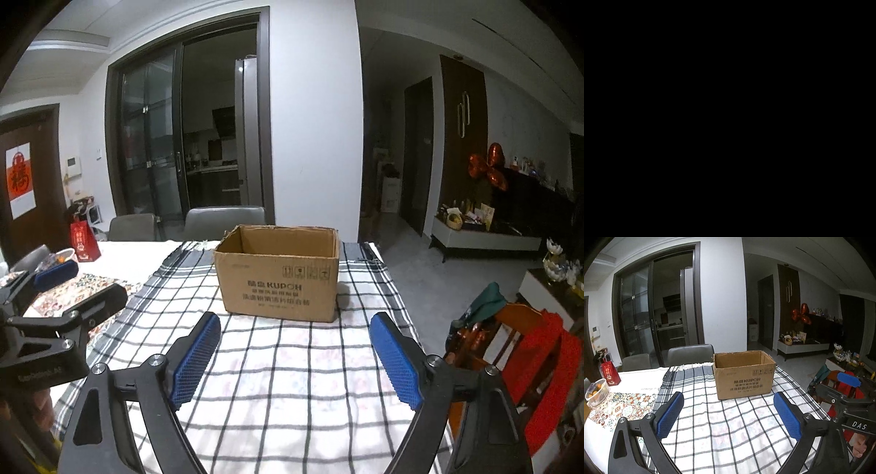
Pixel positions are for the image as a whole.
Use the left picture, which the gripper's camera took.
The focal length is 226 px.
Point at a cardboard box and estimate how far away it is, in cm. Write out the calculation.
Pixel: (279, 272)
Endpoints: (216, 270), (338, 275)
Size in pixels = sqrt((338 - 216)**2 + (275 - 270)**2) = 122 px
True size ~ 23.0 cm
Depth = focal length * true size / size in pixels = 226 * 23.0 / 122 = 42.6 cm
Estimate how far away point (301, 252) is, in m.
0.537
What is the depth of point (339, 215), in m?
1.535
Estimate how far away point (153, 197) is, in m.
1.676
